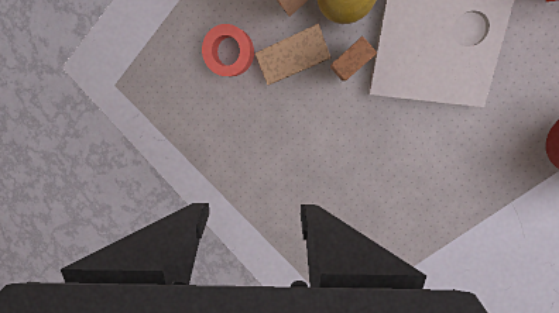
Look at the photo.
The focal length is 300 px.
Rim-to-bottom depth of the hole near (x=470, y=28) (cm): 0.7
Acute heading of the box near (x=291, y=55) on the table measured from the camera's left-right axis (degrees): 22
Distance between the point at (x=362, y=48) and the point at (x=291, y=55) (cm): 8.7
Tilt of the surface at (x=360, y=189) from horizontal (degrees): 0
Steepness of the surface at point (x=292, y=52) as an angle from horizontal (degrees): 0
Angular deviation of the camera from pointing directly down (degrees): 17
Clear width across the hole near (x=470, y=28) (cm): 3.2
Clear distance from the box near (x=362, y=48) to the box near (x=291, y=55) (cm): 0.7
